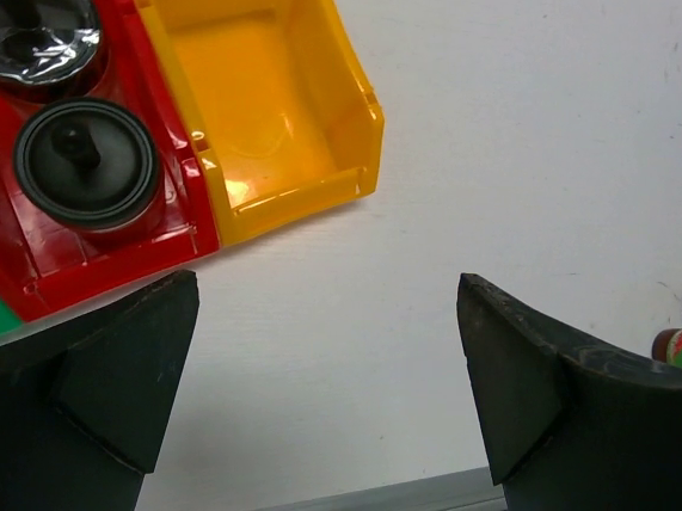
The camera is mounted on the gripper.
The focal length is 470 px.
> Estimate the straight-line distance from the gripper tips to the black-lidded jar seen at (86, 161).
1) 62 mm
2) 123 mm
2
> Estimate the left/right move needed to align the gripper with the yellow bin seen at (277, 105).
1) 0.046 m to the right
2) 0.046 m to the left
2
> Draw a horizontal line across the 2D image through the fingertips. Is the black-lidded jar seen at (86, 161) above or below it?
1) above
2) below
1
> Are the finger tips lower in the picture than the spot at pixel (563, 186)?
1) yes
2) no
1
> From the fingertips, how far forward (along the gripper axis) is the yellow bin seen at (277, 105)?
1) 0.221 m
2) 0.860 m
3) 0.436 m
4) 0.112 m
1
